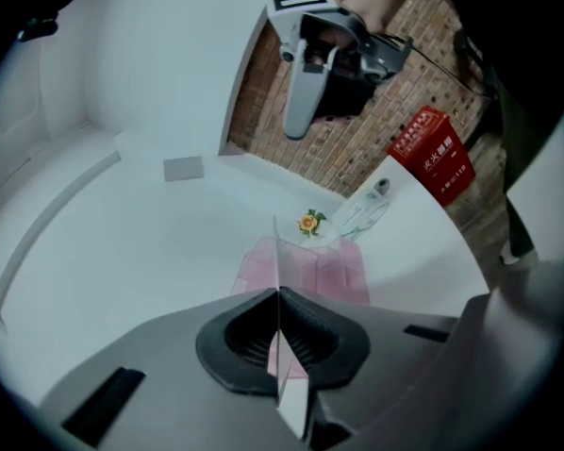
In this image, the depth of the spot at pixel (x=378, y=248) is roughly 31.1 cm.
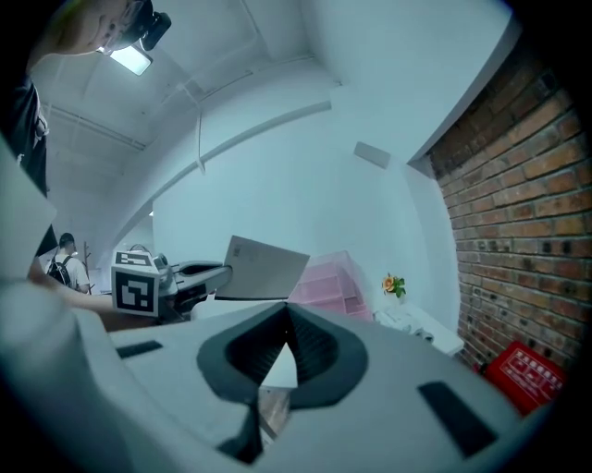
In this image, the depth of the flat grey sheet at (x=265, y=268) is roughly 28.2 cm.
